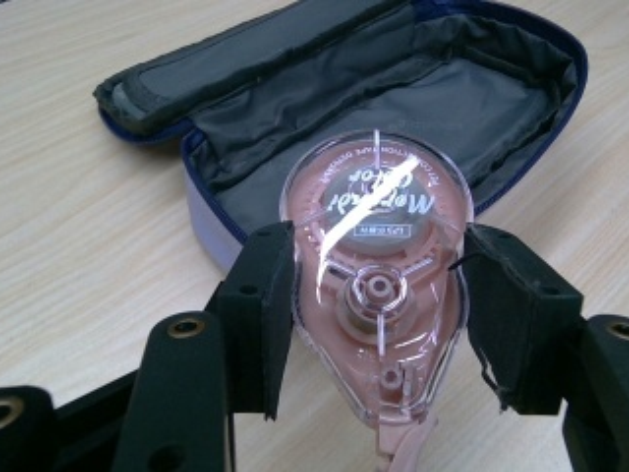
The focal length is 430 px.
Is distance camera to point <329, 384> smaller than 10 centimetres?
No

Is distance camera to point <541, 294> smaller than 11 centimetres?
Yes

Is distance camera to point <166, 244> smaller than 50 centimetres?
Yes

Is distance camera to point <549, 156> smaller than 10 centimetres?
No

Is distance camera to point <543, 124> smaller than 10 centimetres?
No

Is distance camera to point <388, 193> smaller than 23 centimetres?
Yes

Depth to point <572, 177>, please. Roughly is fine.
Roughly 23 centimetres

